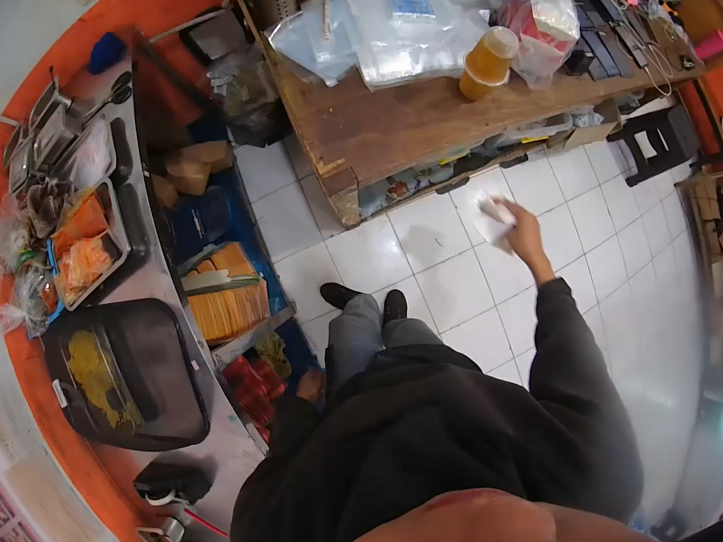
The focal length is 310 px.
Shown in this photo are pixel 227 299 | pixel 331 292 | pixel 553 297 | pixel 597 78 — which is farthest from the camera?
pixel 331 292

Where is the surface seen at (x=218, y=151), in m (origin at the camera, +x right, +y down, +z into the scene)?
(-0.607, -0.489, 1.139)

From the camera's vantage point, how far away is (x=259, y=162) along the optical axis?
140.3 cm

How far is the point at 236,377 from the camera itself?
41.55 inches

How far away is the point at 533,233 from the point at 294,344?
40.74 inches

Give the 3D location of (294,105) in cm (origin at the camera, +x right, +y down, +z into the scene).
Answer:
(-14.1, -32.9, 55.1)

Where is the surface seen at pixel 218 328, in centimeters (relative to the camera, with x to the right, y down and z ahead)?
(-54.2, 22.2, 108.2)

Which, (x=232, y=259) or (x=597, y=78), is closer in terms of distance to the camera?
(x=597, y=78)

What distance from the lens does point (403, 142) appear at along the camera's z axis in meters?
0.54

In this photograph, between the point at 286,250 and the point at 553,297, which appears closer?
the point at 553,297

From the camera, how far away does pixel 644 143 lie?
126.7cm

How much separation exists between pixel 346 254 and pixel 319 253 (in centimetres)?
12.9

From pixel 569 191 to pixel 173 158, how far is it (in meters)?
1.94

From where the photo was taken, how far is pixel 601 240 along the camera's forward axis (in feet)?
4.69

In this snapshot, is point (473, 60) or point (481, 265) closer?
point (473, 60)

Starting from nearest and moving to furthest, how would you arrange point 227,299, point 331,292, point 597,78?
point 597,78
point 227,299
point 331,292

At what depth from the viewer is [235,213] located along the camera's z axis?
1.23 m

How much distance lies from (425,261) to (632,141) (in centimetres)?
158.7

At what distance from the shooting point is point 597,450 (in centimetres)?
16.8

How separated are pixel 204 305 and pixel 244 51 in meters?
1.00

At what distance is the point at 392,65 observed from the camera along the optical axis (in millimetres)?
537

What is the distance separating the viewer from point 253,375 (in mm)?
1152

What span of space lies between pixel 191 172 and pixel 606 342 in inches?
92.92
